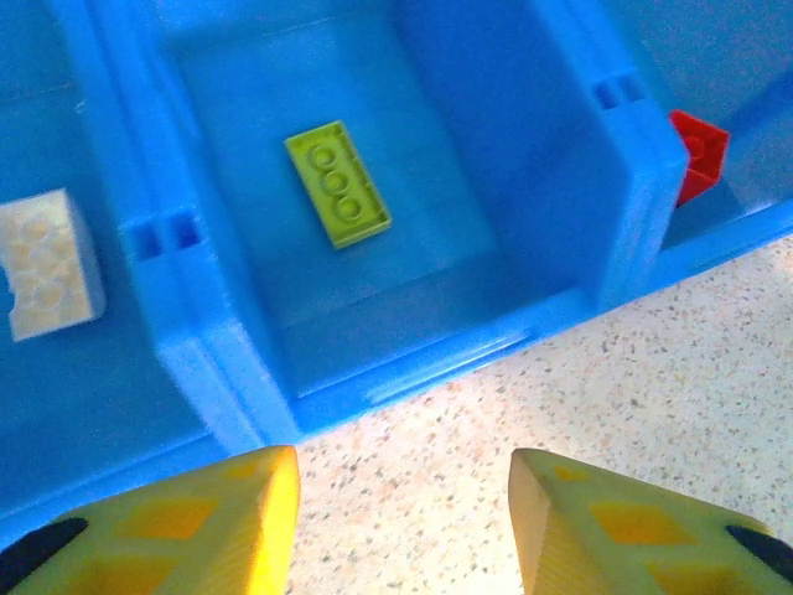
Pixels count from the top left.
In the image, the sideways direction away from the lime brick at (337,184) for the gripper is right.
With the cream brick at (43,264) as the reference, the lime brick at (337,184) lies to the right in the picture.
